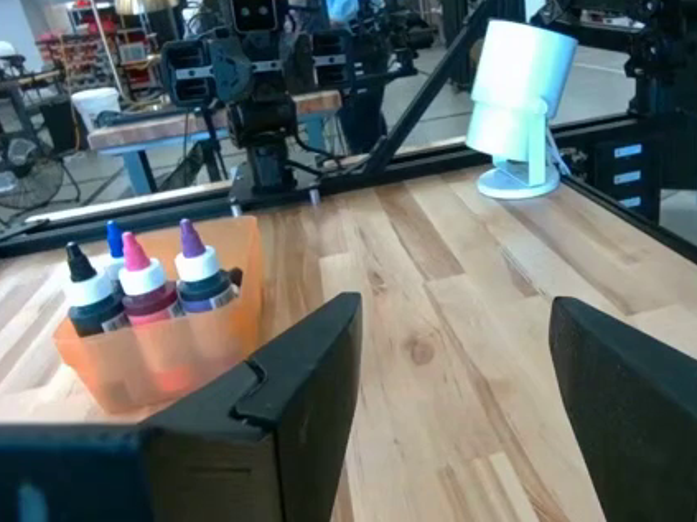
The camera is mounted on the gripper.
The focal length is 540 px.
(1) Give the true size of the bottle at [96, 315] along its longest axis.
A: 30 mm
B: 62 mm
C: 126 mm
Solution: B: 62 mm
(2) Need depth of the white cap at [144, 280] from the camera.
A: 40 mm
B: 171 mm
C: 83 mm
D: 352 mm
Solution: D: 352 mm
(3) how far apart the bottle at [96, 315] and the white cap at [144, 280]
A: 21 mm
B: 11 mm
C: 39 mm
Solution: C: 39 mm
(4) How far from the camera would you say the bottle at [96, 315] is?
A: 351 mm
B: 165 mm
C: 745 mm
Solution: A: 351 mm
